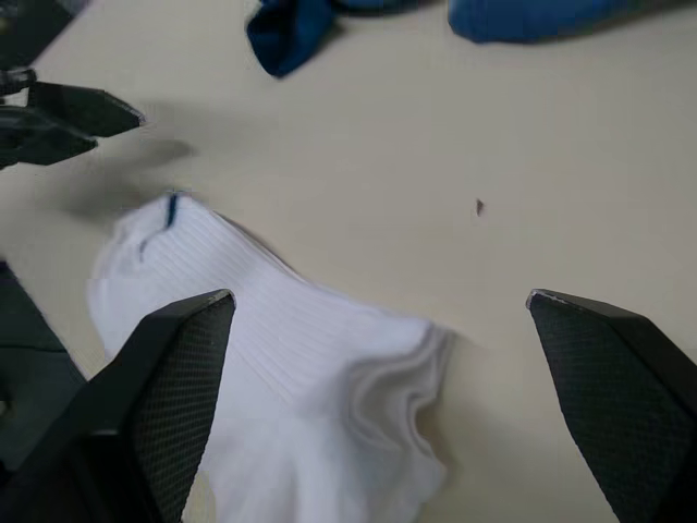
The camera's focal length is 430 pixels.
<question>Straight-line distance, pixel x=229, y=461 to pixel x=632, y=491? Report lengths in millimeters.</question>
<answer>137 mm</answer>
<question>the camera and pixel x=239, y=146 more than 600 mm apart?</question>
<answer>No</answer>
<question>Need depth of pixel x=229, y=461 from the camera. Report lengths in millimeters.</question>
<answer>161 mm</answer>
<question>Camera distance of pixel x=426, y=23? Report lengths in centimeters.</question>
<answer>23.9 cm</answer>
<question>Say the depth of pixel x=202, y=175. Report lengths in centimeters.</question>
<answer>25.7 cm</answer>
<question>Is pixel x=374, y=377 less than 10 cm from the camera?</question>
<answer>No</answer>
